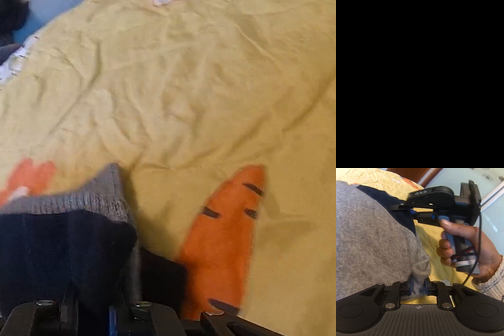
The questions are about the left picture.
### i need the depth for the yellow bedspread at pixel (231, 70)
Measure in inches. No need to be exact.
9 in

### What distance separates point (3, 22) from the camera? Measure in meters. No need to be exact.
1.34 m

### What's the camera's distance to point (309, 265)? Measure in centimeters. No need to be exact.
14 cm

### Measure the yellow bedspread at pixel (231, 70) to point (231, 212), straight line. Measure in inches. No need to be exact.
4 in

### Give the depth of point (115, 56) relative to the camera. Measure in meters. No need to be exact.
0.33 m

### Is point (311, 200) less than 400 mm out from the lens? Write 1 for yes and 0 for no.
1

